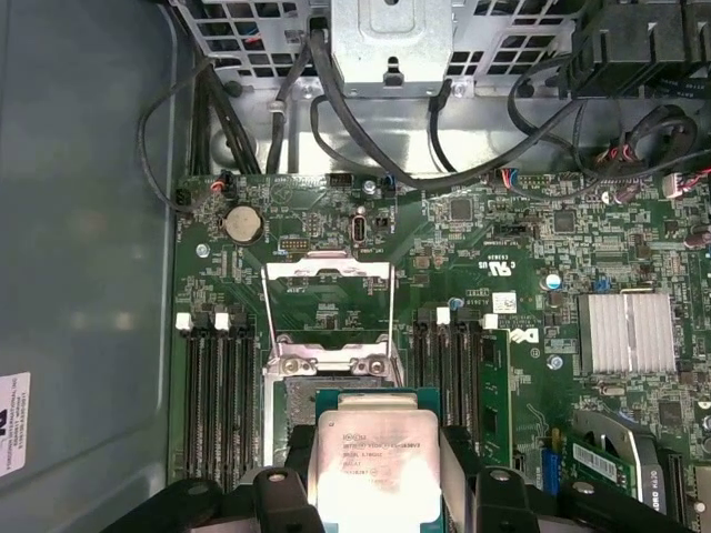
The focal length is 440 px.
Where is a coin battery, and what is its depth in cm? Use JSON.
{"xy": [241, 222], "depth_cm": 24.5}
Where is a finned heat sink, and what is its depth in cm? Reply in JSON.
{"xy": [628, 331], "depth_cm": 23.0}
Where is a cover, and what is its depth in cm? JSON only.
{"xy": [329, 268], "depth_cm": 24.6}
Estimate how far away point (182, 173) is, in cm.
25.9
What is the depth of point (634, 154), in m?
0.243
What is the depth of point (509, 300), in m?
0.243
